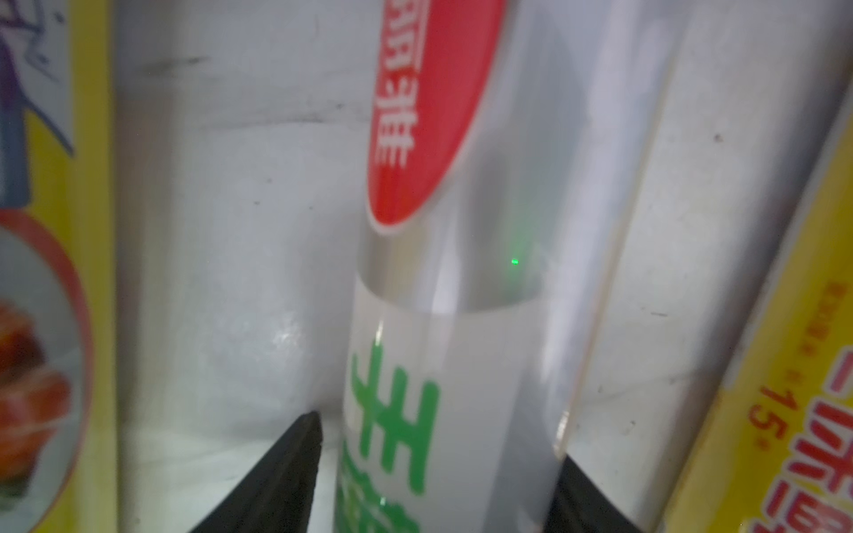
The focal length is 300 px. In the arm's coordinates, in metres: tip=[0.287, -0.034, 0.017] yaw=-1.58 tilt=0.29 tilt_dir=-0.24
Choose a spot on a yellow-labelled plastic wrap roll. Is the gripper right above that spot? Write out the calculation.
Yellow-labelled plastic wrap roll: pixel (768, 471)
Spot straight below the gripper: (419, 423)
Gap right in the image ≈ 0.096 m
Gap up in the image ≈ -0.002 m
Image right, in the arm's axes = (cos(yaw), sin(yaw)) = (cos(-1.58), sin(-1.58)) = (-0.009, -1.000)
Image up, in the arm's axes = (-sin(yaw), cos(yaw)) = (1.000, -0.009)
Move = gap right × image right + gap up × image up = 0.096 × (-0.009, -1.000) + (-0.002) × (1.000, -0.009) = (-0.003, -0.096) m
Goal = tip + move = (0.287, -0.034) + (-0.003, -0.096) = (0.284, -0.130) m
Length of the move = √((-0.003)² + (-0.096)²) = 0.096 m
Lined up (within 0.02 m)? 0.096 ≥ 0.02, so no
